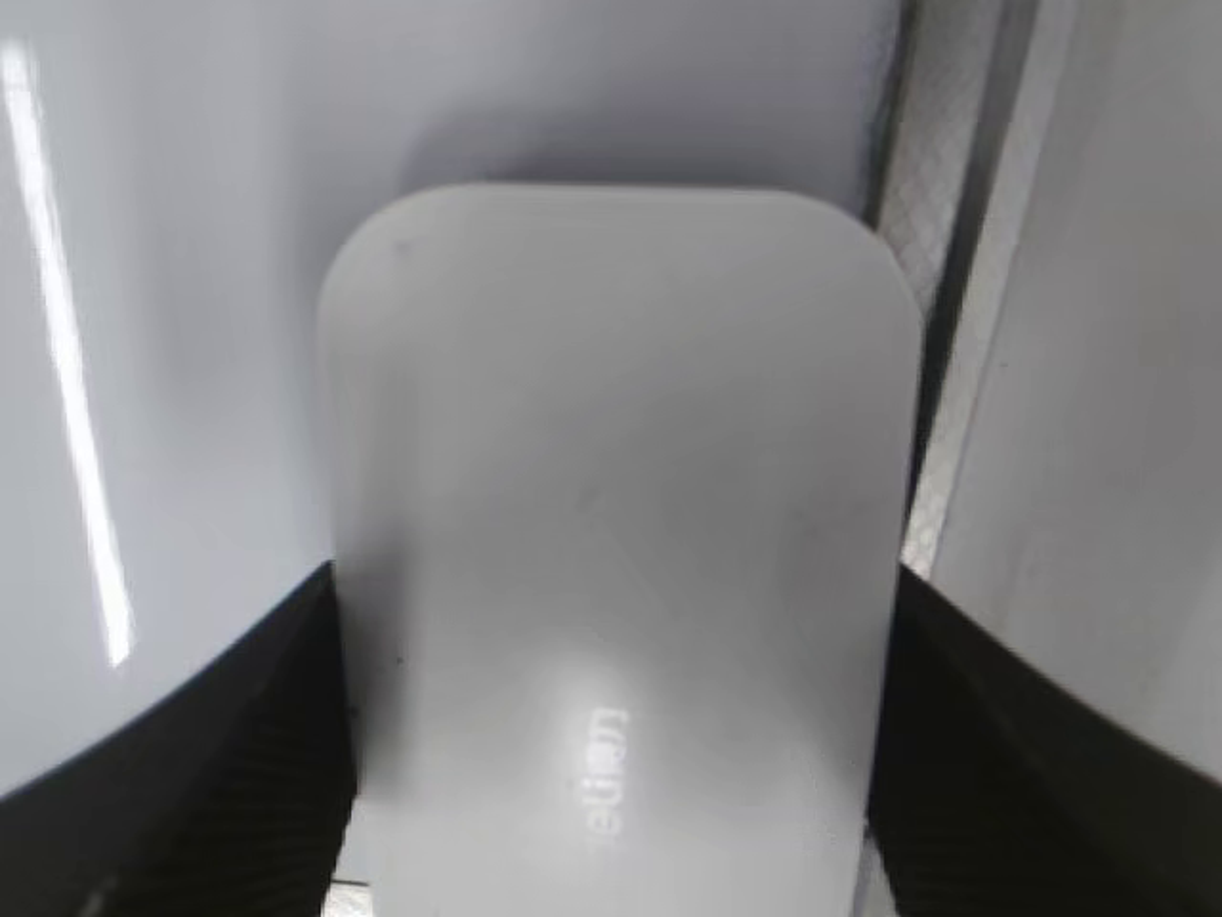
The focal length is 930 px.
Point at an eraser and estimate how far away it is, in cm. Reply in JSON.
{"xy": [611, 554], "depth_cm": 9.7}
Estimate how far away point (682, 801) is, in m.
0.10
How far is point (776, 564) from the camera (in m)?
0.10
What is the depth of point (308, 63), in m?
0.12
